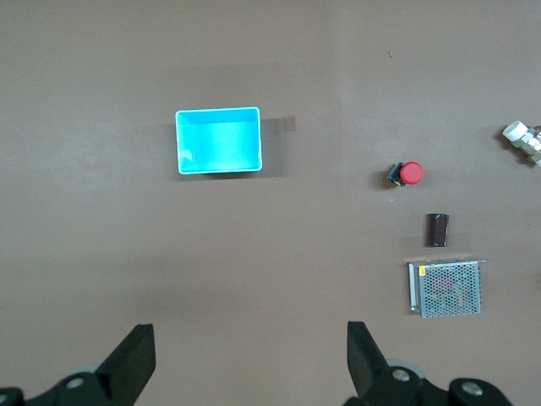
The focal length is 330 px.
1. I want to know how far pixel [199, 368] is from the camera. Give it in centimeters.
65.3
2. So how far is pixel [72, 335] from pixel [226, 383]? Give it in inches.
12.8
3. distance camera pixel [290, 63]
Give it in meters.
0.616
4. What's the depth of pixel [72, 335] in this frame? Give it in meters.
0.653
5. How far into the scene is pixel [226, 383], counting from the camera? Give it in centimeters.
65.4
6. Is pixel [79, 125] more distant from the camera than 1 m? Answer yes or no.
no
